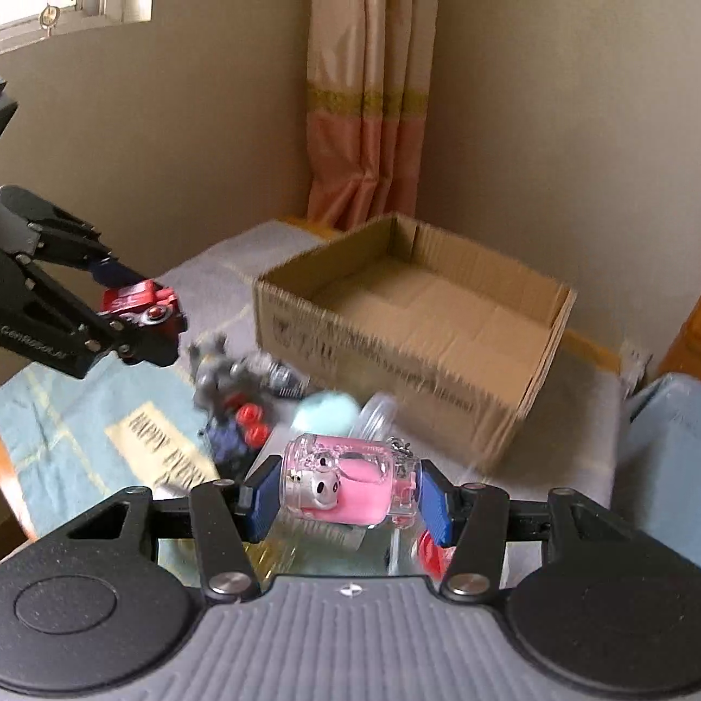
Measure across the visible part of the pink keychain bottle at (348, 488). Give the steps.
Physical span ≈ 2.9 cm
Opposite edges: (346, 523), (352, 438)
Span in the image = sqrt((352 - 346)^2 + (523 - 438)^2) = 85 px
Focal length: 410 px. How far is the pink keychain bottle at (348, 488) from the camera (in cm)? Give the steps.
Distance = focal length * physical span / span in the image = 410 * 2.9 / 85 = 14.0 cm
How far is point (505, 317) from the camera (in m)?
0.460
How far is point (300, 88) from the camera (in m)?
0.689
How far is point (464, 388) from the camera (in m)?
0.274
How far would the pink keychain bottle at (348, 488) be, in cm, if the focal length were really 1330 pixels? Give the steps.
Distance = focal length * physical span / span in the image = 1330 * 2.9 / 85 = 45.4 cm
